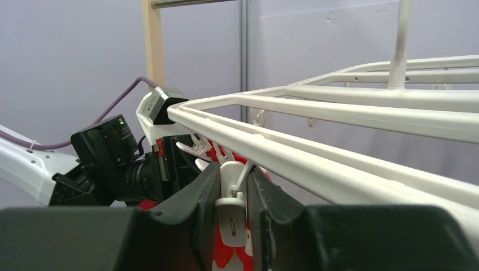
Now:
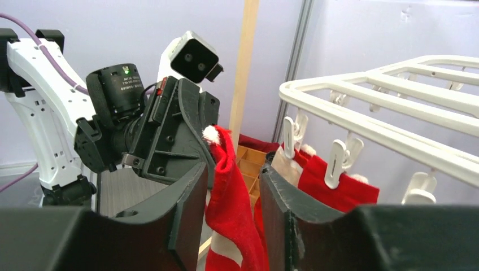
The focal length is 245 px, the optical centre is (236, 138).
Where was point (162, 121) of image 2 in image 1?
moved
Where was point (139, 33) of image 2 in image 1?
[70, 83]
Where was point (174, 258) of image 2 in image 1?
on the gripper
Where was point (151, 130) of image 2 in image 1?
moved
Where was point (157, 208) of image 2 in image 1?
on the gripper
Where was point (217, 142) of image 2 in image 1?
moved
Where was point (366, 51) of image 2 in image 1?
[305, 62]
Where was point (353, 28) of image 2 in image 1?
[289, 42]
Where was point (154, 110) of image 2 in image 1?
moved
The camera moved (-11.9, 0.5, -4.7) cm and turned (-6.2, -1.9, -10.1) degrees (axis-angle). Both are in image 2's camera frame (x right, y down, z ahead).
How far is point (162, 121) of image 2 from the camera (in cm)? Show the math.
Match in image 1: it moved, so can't triangulate
Depth by eye ≈ 22.7 cm
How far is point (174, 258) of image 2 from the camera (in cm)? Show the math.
Match in image 1: it moves with the camera, so can't triangulate
Depth by eye ≈ 7.1 cm
